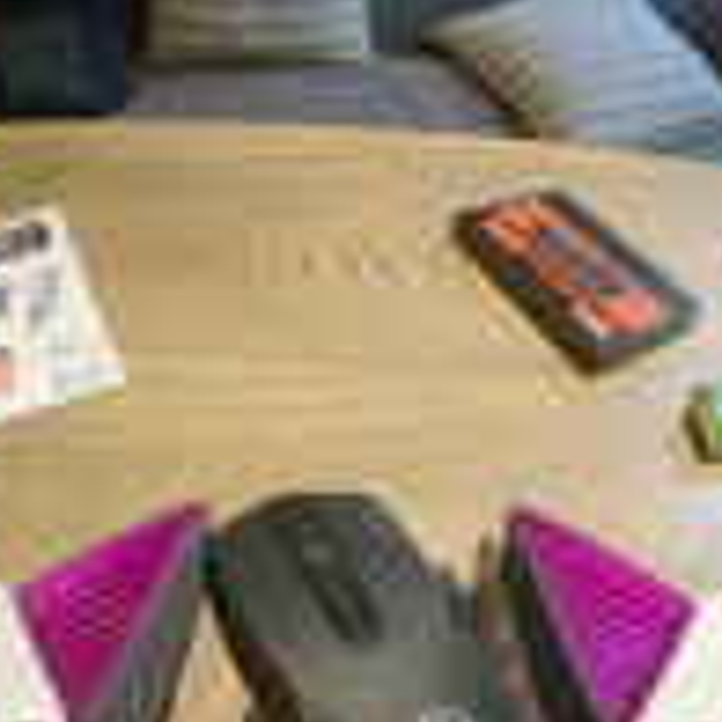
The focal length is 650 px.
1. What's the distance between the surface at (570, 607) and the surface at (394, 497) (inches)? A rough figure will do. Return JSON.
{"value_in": 5}
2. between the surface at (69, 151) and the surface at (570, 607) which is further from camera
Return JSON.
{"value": "surface at (69, 151)"}
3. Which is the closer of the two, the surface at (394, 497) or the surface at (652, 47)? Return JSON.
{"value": "surface at (394, 497)"}
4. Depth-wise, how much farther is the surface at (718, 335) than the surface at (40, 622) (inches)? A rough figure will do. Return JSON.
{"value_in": 8}
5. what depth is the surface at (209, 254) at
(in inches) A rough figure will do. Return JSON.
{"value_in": 13}
